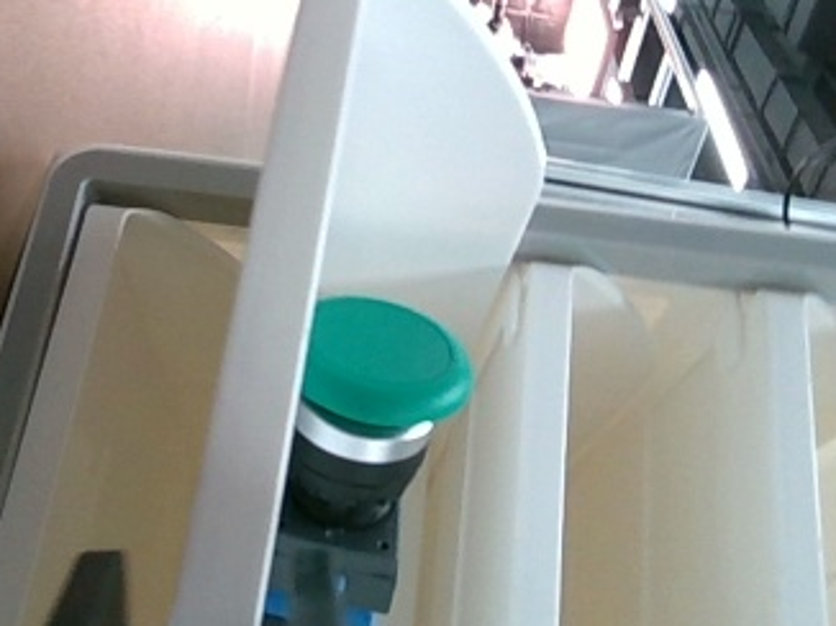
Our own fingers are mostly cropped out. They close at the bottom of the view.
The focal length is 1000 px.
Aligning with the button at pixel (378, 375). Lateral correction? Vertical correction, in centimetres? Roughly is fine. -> Depth aside, aligning with the button at pixel (378, 375) needs a move of 3 cm right and 3 cm up.
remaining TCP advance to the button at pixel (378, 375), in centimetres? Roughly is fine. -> Moving straight along its axis, the tool tip reaches the level of the button at pixel (378, 375) after 2 cm.
